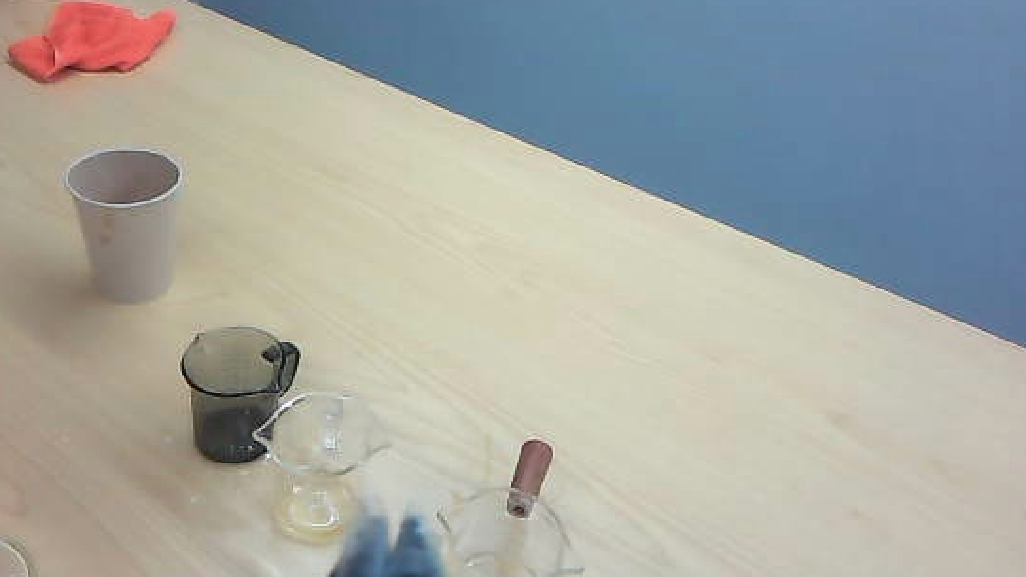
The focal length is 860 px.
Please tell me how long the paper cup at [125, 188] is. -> 4.3 inches.
